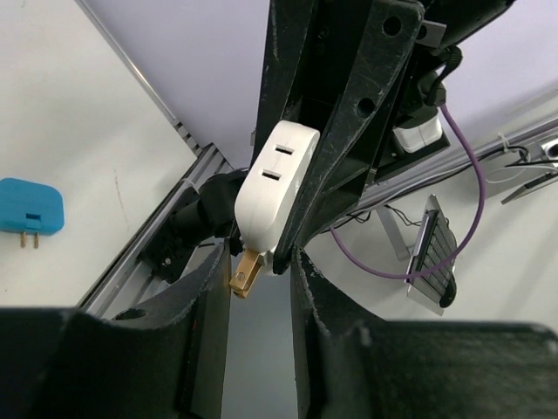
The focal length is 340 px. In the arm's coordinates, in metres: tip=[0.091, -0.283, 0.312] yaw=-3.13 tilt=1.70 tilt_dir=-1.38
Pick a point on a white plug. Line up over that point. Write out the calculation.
White plug: pixel (270, 188)
Going straight down, the gripper lands at: (264, 252)
Gap right in the image ≈ -0.021 m
Gap up in the image ≈ 0.009 m
Image right, in the arm's axes = (cos(yaw), sin(yaw)) = (cos(-3.13), sin(-3.13)) = (-1.000, -0.012)
Image up, in the arm's axes = (-sin(yaw), cos(yaw)) = (0.012, -1.000)
Move = gap right * image right + gap up * image up = -0.021 * (-1.000, -0.012) + 0.009 * (0.012, -1.000) = (0.021, -0.009) m
Target = tip + move = (0.091, -0.283) + (0.021, -0.009) = (0.112, -0.292) m
Length of the move = sqrt(0.021^2 + (-0.009)^2) = 0.023 m
Lined up already (within 0.02 m)? 0.023 >= 0.02, so no
